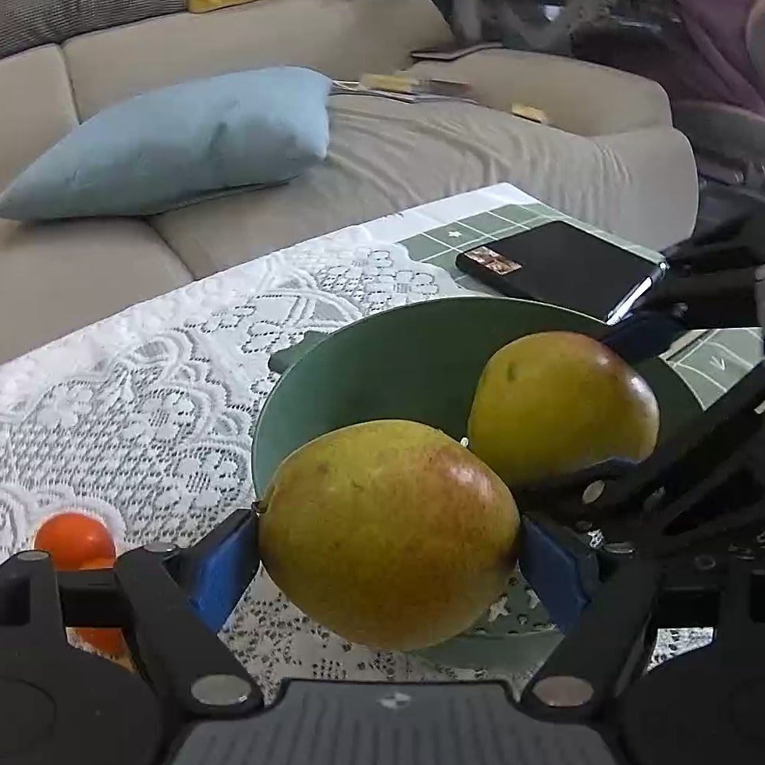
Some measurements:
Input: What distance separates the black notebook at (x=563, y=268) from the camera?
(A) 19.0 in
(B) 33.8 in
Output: A
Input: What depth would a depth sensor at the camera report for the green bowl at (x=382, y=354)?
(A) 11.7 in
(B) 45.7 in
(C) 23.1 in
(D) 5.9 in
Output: A
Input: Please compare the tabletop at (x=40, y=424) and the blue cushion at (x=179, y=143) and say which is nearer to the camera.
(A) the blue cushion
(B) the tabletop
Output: B
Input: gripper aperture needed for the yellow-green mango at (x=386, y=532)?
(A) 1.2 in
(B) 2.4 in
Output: B
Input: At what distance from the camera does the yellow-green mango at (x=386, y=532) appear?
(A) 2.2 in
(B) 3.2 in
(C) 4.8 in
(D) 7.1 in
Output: C
